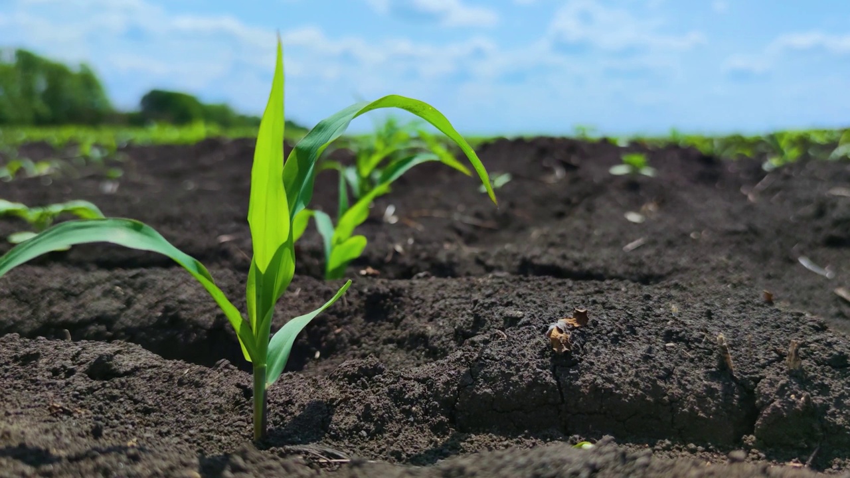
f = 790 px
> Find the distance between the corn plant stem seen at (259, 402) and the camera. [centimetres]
Somewhere near 33.2 cm.
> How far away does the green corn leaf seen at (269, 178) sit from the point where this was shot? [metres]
0.311 m, roughly.
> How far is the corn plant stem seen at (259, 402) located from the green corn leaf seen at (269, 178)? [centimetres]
Around 9.6 cm.
